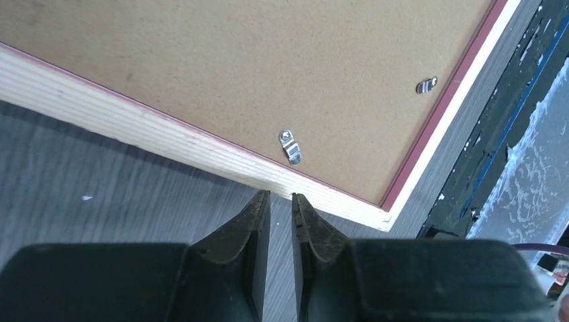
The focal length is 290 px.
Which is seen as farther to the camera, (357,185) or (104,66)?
(357,185)

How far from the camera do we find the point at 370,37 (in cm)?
16.8

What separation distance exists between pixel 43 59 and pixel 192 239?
0.348 feet

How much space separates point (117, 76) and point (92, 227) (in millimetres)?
72

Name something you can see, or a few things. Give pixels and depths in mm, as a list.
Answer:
- small metal clip (290, 147): 161 mm

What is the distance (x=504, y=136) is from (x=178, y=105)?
1.133 feet

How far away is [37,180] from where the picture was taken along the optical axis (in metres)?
0.12

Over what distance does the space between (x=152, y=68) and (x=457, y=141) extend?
26.8 centimetres

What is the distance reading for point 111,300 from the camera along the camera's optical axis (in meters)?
0.03

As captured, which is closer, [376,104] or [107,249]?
[107,249]

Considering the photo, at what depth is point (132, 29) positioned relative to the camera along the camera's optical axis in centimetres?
10.8

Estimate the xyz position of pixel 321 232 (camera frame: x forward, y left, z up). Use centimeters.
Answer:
(9.1, -1.2, -2.2)

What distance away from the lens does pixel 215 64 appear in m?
0.13

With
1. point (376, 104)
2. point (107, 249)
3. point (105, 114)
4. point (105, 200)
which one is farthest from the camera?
point (376, 104)

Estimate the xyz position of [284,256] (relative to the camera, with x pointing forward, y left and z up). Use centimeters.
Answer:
(20.5, 0.0, -6.6)

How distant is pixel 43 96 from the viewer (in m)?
0.09

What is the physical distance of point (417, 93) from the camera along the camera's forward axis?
20.7cm

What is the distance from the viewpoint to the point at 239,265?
5.8 cm
